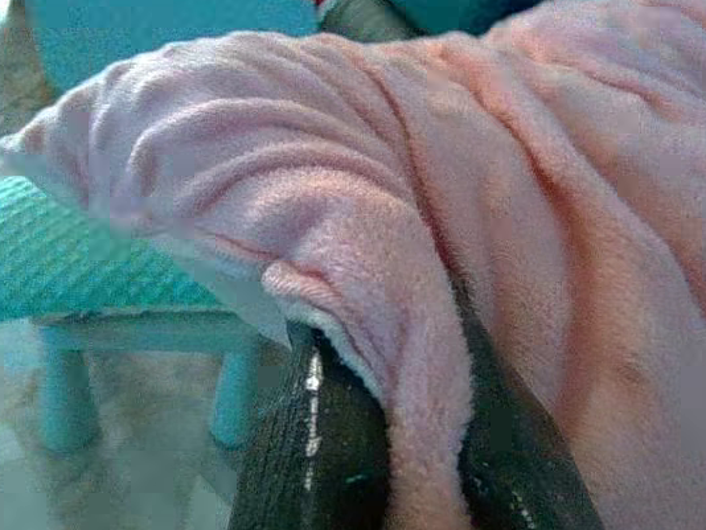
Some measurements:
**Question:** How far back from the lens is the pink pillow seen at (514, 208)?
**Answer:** It's about 4.2 in away.

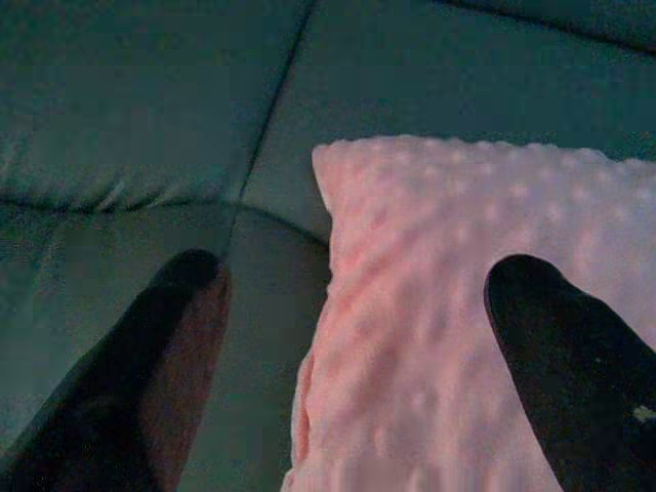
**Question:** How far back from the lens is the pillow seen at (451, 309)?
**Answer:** It's about 6.5 in away.

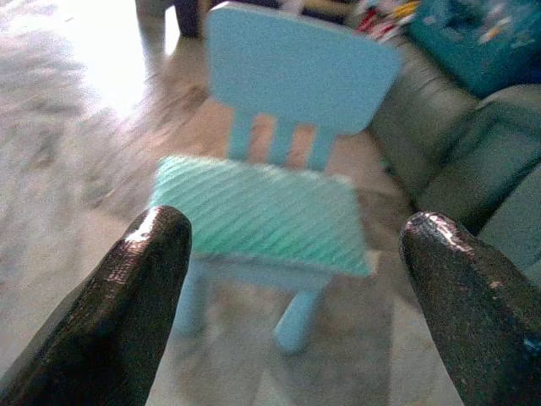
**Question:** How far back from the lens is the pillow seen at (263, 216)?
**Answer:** It's about 25.3 in away.

